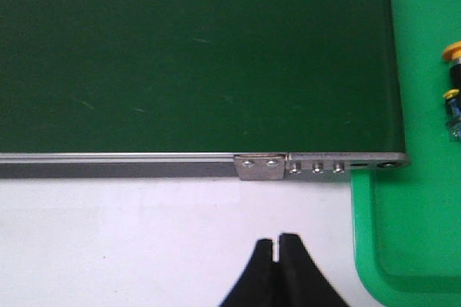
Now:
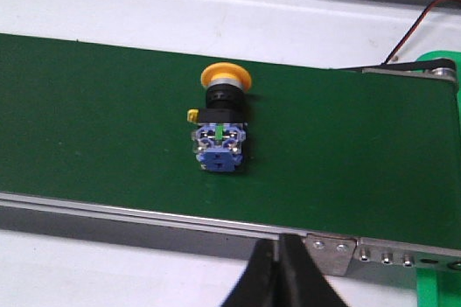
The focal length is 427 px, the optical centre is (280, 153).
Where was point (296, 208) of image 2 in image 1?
[221, 129]
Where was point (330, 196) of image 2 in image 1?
[255, 111]
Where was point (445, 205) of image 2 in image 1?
[374, 107]
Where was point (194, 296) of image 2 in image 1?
[135, 219]
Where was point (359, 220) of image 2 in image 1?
[287, 134]
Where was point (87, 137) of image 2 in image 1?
out of view
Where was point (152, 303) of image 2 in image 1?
[93, 232]
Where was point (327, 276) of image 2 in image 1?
[266, 182]
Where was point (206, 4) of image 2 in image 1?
out of view
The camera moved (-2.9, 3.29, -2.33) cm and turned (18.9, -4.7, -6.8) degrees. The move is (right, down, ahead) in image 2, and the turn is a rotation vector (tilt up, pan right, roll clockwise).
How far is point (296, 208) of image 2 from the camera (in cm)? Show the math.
In image 1: (221, 129)
Lens distortion: small
Corrected for the turn = (221, 129) rotated by (-18.9, 4.7, 6.8) degrees = (250, 267)
Parallax in y = 267 - 208 = 59 px
Pixels from centre = 267 - 153 = 114 px
Depth = (focal length × move down - pixels from centre × move ahead) / parallax = (427 × 3.29 - 114 × (-2.33)) / 59 = (1404.83 - (-265.62)) / 59 = 1670.45 / 59 = 28.3 cm
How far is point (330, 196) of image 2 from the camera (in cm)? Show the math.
In image 1: (255, 111)
Lens distortion: small
Corrected for the turn = (255, 111) rotated by (-18.9, 4.7, 6.8) degrees = (287, 253)
Parallax in y = 253 - 196 = 57 px
Pixels from centre = 253 - 153 = 100 px
Depth = (focal length × move down - pixels from centre × move ahead) / parallax = (427 × 3.29 - 100 × (-2.33)) / 57 = (1404.83 - (-233)) / 57 = 1637.83 / 57 = 28.7 cm
